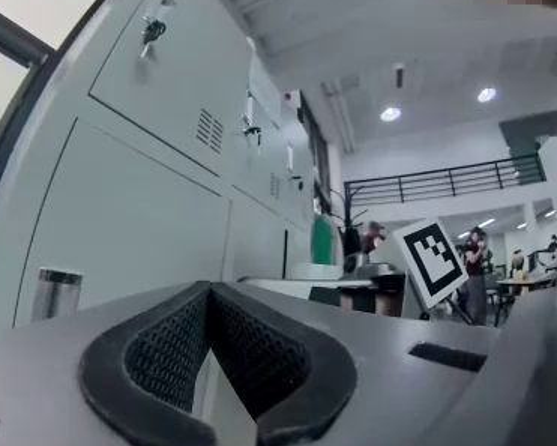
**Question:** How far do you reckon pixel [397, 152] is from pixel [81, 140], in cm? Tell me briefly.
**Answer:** roughly 675.8 cm

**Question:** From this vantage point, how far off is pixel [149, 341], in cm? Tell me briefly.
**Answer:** The camera is 6.7 cm from pixel [149, 341].

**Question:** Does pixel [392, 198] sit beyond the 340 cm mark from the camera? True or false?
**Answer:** True.

